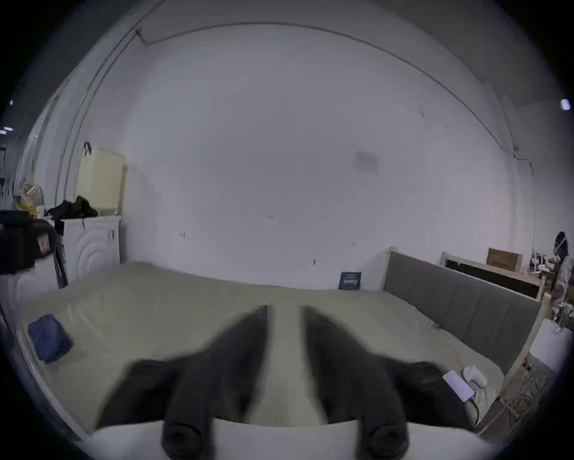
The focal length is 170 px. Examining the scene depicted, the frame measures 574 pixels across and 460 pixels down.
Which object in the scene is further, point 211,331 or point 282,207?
point 282,207

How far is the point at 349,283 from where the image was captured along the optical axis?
48.31 inches

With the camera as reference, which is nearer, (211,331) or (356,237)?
(211,331)

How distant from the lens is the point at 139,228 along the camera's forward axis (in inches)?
42.72

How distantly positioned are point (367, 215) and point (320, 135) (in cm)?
69.1

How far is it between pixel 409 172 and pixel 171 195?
1.947 m

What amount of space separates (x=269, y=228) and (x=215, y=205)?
0.407m

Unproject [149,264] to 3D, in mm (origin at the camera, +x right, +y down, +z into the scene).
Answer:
(-1086, 271, 1070)

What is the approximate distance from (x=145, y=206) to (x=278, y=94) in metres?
1.371

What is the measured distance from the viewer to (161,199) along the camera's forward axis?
1088 mm

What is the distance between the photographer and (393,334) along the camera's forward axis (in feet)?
1.913

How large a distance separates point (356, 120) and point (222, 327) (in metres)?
1.602

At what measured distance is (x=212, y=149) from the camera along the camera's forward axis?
1.092 m

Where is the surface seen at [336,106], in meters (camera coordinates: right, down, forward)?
(0.396, -0.989, 1.123)

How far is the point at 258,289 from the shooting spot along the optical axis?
106.1cm

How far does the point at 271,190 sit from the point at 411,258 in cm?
104.2

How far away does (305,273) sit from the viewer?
3.924ft

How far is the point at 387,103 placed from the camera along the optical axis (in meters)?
1.143

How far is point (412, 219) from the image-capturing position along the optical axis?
1.230 meters

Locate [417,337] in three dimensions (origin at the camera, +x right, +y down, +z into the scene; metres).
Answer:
(0.572, 0.470, 0.517)
